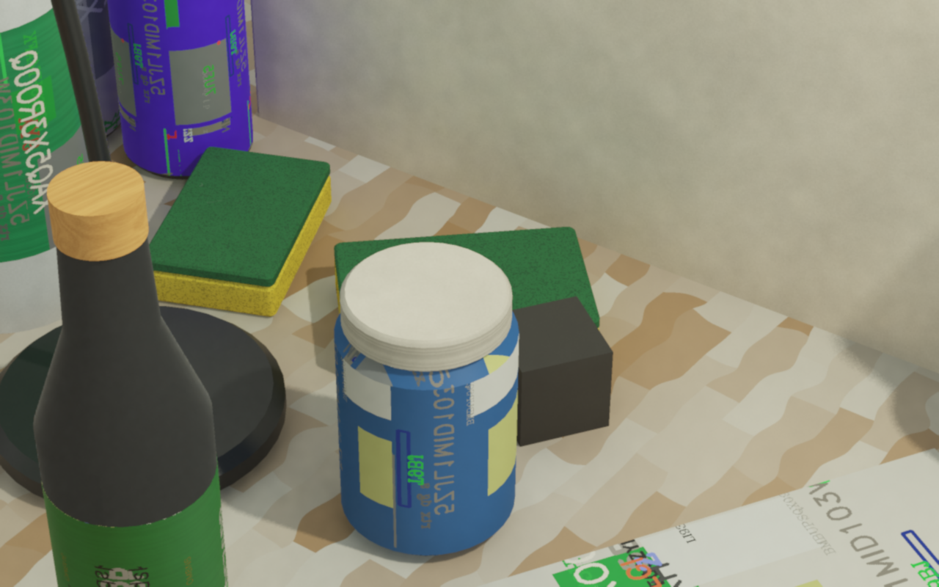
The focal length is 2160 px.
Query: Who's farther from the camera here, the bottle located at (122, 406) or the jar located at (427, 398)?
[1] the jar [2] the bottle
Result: [1]
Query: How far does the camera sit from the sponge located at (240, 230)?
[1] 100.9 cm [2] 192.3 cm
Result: [1]
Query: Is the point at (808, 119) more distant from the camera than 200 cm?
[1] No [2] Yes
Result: [1]
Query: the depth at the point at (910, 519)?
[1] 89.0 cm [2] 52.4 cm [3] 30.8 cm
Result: [1]
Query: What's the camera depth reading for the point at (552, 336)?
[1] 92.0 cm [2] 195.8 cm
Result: [1]
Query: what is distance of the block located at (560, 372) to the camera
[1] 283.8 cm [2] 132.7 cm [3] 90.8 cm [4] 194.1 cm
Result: [3]
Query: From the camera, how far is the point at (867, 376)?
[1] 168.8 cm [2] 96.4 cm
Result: [2]
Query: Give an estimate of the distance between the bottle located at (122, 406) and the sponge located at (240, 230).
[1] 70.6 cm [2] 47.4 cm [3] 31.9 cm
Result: [3]
